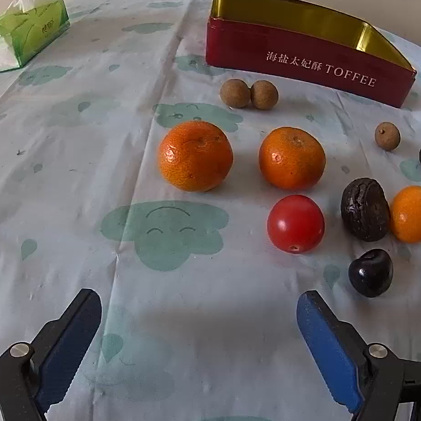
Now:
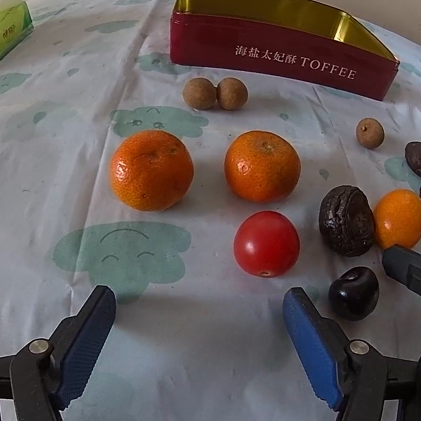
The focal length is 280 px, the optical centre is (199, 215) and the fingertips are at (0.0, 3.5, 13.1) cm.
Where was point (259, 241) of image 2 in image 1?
[290, 219]
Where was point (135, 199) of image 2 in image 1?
[182, 179]
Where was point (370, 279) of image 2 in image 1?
[385, 260]
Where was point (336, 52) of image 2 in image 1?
[358, 61]
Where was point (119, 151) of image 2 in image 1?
[169, 136]
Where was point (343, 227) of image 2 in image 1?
[362, 212]
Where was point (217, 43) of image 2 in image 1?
[249, 48]
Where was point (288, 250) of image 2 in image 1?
[315, 229]
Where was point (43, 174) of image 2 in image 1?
[90, 157]
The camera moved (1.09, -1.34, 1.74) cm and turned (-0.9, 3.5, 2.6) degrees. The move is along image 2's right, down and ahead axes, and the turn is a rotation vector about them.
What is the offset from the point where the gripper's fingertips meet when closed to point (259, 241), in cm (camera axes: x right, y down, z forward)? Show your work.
Same point in image 1: (290, 219)
Lens distortion: small
Without the rotation = (290, 219) rotated by (0.9, -3.5, -2.6) degrees = (271, 211)
Disparity in y = 211 − 241 = -30 px
Pixels from centre = 211 − 215 = -4 px
Depth = (focal length × move down − pixels from centre × move ahead) ÷ disparity = (280 × (-1.34) − (-4) × 1.74) ÷ (-30) = (-375.2 − (-6.96)) ÷ (-30) = -368.24 ÷ (-30) = 12.3 cm
Right of the camera = (x − centre x) × depth ÷ focal length = (259 − 199) × 12.3 ÷ 280 = 2.6 cm
Down from the camera = (y − centre y) × depth ÷ focal length = (241 − 215) × 12.3 ÷ 280 = 1.1 cm
Offset = (right, down, depth) − fingertips = (2.6, 1.1, 12.3) − (0.0, 3.5, 13.1) = (2.6, -2.4, -0.8) cm
Between the fingers? no
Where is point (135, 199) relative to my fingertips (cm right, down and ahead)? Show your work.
Same point in image 1: (182, 179)
Lens distortion: small
Without the rotation = (182, 179) rotated by (0.9, -3.5, -2.6) degrees = (163, 176)
Disparity in x = 163 − 135 = 28 px
Pixels from centre = 163 − 199 = -36 px
Depth = (focal length × move right − pixels from centre × move ahead) ÷ disparity = (280 × 1.09 − (-36) × 1.74) ÷ 28 = (305.2 − (-62.64)) ÷ 28 = 367.84 ÷ 28 = 13.1 cm
Right of the camera = (x − centre x) × depth ÷ focal length = (135 − 199) × 13.1 ÷ 280 = -3.0 cm
Down from the camera = (y − centre y) × depth ÷ focal length = (199 − 215) × 13.1 ÷ 280 = -0.7 cm
Offset = (right, down, depth) − fingertips = (-3.0, -0.7, 13.1) − (0.0, 3.5, 13.1) = (-3.0, -4.2, 0.0) cm
Between the fingers? no
